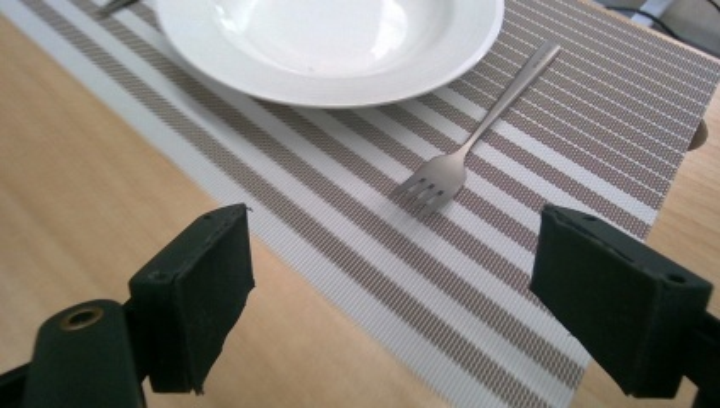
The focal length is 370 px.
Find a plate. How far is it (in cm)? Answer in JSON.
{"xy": [303, 53], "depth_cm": 23.7}
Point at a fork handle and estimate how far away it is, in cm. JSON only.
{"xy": [535, 63], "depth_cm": 24.2}
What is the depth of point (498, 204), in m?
0.199
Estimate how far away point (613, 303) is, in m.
0.074
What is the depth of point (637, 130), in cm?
22.8
